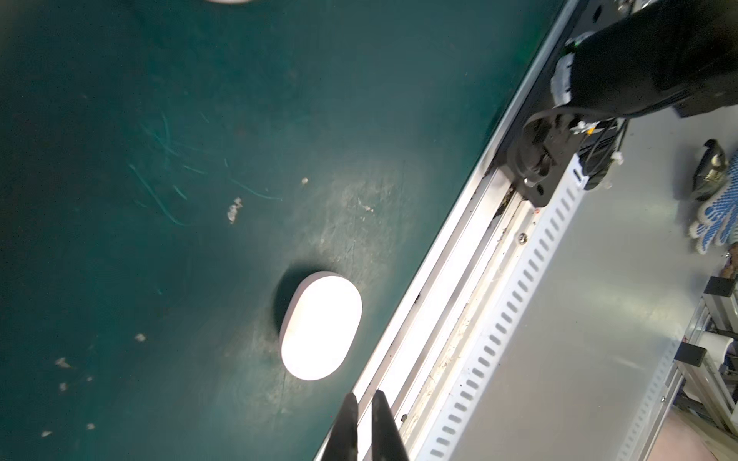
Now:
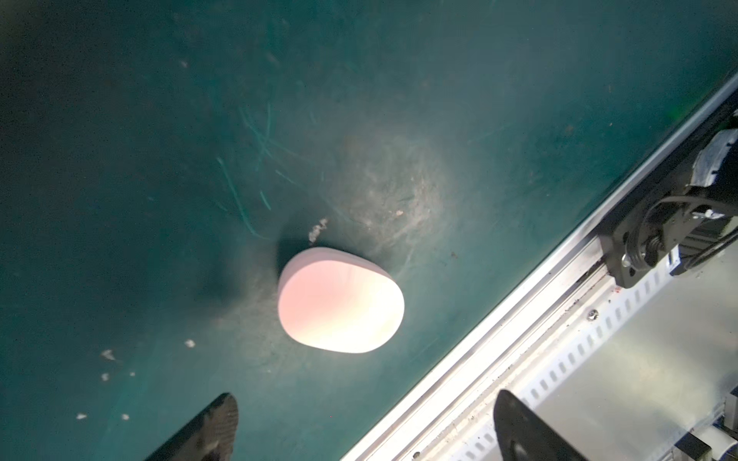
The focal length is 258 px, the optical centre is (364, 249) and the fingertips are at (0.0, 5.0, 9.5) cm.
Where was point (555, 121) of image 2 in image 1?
[420, 83]
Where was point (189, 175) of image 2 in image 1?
[106, 182]
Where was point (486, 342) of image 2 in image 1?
[432, 285]
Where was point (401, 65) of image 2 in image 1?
[269, 65]
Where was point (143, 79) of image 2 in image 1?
[52, 113]
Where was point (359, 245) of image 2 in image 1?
[277, 215]
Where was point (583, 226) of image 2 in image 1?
[480, 162]
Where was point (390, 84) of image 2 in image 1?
[264, 81]
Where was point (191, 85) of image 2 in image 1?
[93, 111]
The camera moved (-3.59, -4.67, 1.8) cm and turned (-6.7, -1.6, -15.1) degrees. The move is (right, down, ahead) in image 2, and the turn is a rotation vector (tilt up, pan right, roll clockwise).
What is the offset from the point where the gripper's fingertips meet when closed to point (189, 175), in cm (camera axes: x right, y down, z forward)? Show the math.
Same point in image 1: (106, 182)
Lens distortion: small
Without the rotation = (106, 182) rotated by (6.7, 1.6, 15.1) degrees = (138, 84)
Parallax in y = 84 - 175 = -91 px
Pixels from centre = 84 - 249 = -165 px
Depth = (focal length * move down - pixels from centre * move ahead) / parallax = (258 * (-4.67) - (-165) * 1.8) / (-91) = (-1204.86 - (-297)) / (-91) = -907.86 / (-91) = 10.0 cm
Right of the camera = (x - centre x) * depth / focal length = (189 - 364) * 10.0 / 258 = -6.8 cm
Down from the camera = (y - centre y) * depth / focal length = (175 - 249) * 10.0 / 258 = -2.9 cm
From the fingertips = (right, down, depth) - fingertips = (-6.8, -2.9, 10.0) - (0.0, 5.0, 9.5) = (-6.8, -7.9, 0.5) cm
Is that point where the fingertips would close? no
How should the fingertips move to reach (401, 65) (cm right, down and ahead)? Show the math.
Same point in image 1: (269, 65)
Lens distortion: small
Without the rotation = (269, 65) rotated by (6.7, 1.6, 15.1) degrees = (328, -3)
Parallax in x = 328 - 401 = -73 px
Pixels from centre = 328 - 364 = -36 px
Depth = (focal length * move right - pixels from centre * move ahead) / parallax = (258 * (-3.59) - (-36) * 1.8) / (-73) = (-926.22 - (-64.8)) / (-73) = -861.42 / (-73) = 11.8 cm
Right of the camera ~ 1.7 cm
Down from the camera ~ -7.9 cm
From the fingertips = (right, down, depth) - fingertips = (1.7, -7.9, 11.8) - (0.0, 5.0, 9.5) = (1.7, -12.9, 2.3) cm
Is that point where the fingertips would close? no
